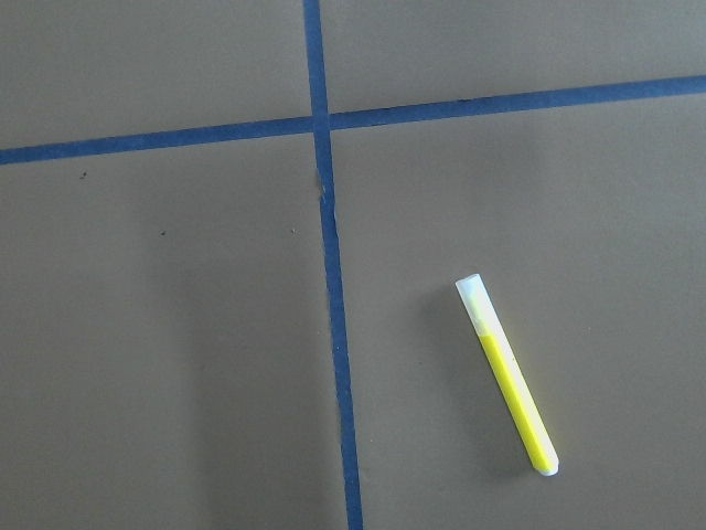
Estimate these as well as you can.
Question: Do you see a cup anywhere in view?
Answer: No, there is no cup in view.

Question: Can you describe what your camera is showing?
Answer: I see a slim stick-shaped object, yellow with a whitish end, lying on a grey-brown surface marked with crossing blue lines.

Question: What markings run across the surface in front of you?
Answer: Crossing blue lines

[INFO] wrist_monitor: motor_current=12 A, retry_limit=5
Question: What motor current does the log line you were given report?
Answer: The log line reports a motor current of 12 A.

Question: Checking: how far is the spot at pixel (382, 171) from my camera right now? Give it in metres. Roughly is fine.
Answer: 0.32 m

